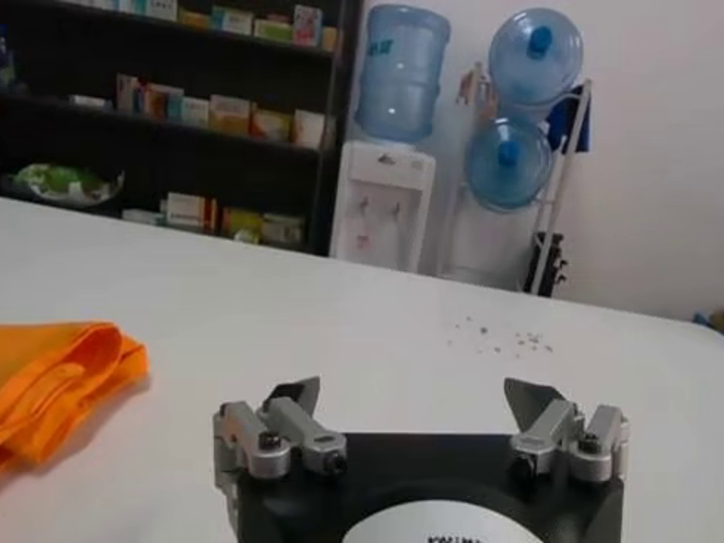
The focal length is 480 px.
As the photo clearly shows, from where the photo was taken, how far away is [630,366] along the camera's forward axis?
1.572 ft

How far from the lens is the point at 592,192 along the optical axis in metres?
1.835

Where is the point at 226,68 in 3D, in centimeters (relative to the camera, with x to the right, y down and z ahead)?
(-50.1, -75.2, 182.0)

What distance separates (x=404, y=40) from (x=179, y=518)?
1467 mm

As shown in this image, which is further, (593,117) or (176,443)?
(593,117)

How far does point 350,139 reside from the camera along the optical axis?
1.718m

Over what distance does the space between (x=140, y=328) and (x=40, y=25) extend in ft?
6.529

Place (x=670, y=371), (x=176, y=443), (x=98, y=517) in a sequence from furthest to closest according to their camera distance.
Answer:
(x=670, y=371), (x=176, y=443), (x=98, y=517)

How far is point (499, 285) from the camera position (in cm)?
195.7

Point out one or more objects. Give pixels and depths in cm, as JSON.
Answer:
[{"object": "T-shirt", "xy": [2, 390], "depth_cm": 25.8}]

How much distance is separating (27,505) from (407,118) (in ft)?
4.810

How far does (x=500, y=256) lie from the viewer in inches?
75.64

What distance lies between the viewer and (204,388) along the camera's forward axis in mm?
348

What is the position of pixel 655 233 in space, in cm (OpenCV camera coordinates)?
(117.7, -15.1, 186.0)

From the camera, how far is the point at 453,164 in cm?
183.8

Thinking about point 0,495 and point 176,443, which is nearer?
point 0,495

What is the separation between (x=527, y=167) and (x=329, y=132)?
664 mm

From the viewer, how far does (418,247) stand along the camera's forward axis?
5.250 ft
